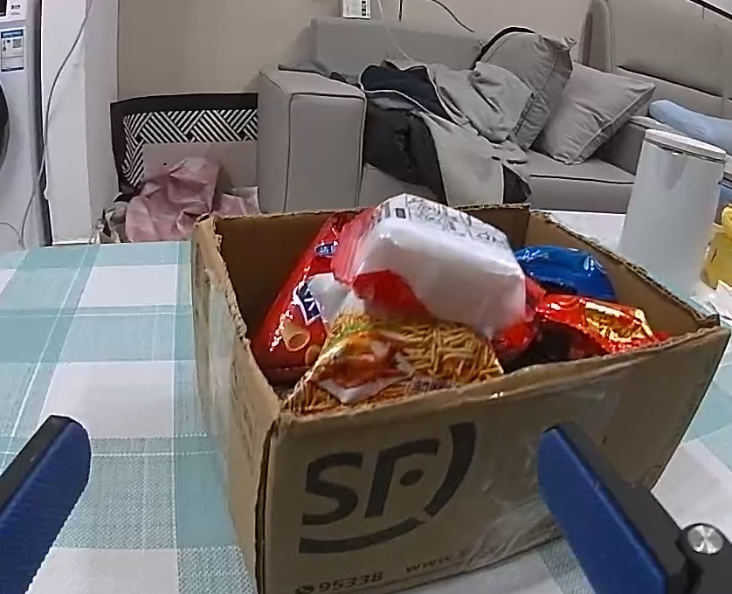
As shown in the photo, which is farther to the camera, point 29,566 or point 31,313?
point 31,313

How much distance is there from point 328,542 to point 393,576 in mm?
42

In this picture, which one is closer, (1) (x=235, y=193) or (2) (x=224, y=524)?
(2) (x=224, y=524)

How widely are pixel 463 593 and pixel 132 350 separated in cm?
24.9

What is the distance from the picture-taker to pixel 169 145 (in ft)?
5.990

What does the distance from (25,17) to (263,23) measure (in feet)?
2.976

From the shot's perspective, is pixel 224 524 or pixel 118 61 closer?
pixel 224 524

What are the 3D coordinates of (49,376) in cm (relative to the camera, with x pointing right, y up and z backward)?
(-19.2, -5.1, -28.6)

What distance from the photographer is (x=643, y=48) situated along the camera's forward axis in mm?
2105

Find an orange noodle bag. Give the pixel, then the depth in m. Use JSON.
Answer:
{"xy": [398, 355], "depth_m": 0.162}

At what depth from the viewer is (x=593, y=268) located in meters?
0.251

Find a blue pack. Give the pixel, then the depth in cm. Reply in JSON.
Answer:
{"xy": [569, 264], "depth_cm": 24.0}

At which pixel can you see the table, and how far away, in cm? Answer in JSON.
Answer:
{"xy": [48, 330], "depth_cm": 33.2}

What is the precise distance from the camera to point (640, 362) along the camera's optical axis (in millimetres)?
174

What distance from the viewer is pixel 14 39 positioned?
1.061 meters

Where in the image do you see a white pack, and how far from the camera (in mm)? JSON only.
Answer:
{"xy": [440, 264], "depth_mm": 158}

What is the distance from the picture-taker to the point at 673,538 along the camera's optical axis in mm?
71

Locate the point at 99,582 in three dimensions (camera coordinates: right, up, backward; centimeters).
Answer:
(-10.2, -11.6, -17.4)

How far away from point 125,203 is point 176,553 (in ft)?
5.468

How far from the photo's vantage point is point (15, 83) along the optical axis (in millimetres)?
1113

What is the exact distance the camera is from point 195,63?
5.747 ft
